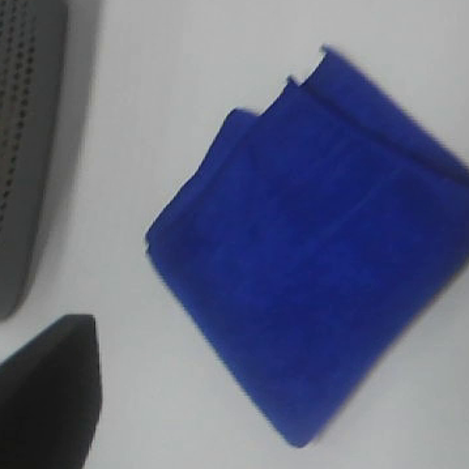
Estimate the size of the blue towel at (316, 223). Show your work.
Physical span ≈ 17.8 cm
Edges: (212, 343), (408, 119)
Span in the image = √((408 - 212)² + (343 - 119)²) = 298 px
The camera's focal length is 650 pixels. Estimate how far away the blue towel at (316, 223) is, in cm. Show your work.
Distance = focal length × physical span / span in the image = 650 × 17.8 / 298 = 38.8 cm
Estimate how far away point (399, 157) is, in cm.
36.4
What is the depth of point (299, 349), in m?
0.365
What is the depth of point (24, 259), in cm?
49.8
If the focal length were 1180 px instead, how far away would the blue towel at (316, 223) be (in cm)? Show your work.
Distance = focal length × physical span / span in the image = 1180 × 17.8 / 298 = 70.5 cm
